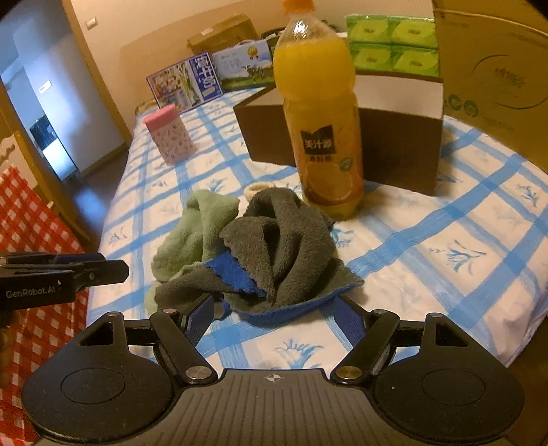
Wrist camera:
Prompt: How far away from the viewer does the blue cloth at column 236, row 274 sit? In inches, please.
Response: About 10.2 in.

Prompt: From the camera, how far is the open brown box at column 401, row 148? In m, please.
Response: 0.295 m or so.

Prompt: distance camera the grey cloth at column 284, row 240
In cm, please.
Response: 25.0 cm from the camera.

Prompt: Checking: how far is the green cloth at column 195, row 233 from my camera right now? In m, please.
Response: 0.289 m from the camera.

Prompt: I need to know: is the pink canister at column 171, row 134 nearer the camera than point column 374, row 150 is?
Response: no

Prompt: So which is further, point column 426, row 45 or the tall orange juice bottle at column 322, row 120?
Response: Point column 426, row 45 is more distant.

